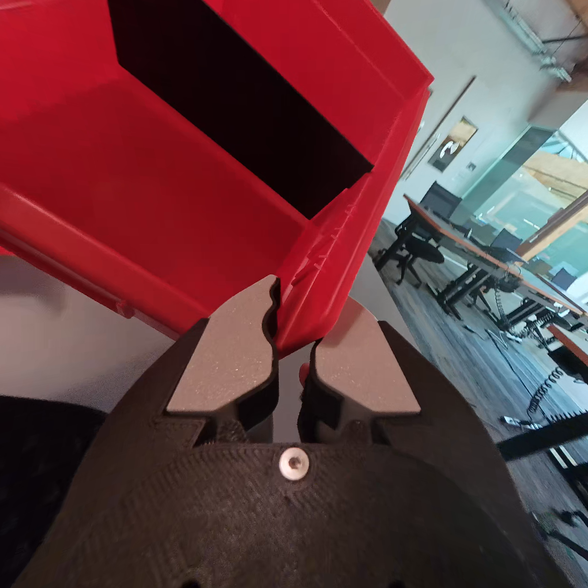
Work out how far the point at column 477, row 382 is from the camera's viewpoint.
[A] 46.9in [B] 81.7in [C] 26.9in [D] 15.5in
B

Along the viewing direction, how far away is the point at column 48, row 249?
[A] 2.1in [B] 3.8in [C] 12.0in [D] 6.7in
B

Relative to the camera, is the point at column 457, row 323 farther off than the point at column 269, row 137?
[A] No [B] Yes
B

